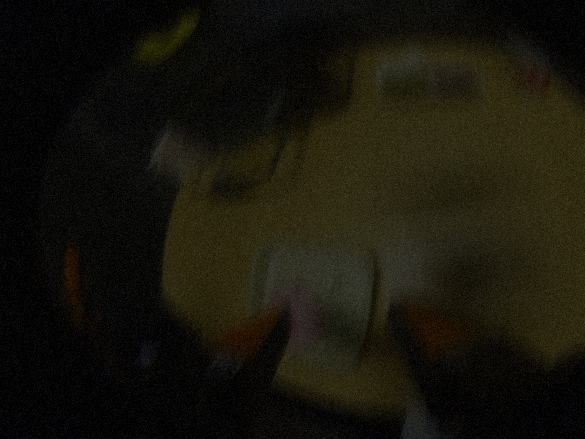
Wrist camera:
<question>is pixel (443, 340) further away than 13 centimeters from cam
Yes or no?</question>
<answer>No</answer>
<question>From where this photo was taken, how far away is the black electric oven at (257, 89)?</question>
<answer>34.0 centimeters, roughly.</answer>
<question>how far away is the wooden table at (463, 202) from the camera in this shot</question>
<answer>About 12.8 centimeters from the camera.</answer>
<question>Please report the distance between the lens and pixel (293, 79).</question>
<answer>Looks like 20.9 centimeters.</answer>
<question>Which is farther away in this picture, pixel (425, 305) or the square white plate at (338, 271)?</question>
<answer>The square white plate at (338, 271) is further away.</answer>
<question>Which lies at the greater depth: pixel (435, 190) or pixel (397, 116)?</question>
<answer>My answer is pixel (397, 116).</answer>
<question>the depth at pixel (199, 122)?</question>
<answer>The depth is 32.7 centimeters.</answer>
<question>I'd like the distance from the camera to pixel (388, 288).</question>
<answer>14.8 centimeters, roughly.</answer>
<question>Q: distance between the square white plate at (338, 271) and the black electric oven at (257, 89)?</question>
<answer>Around 42.2 centimeters, point to point.</answer>
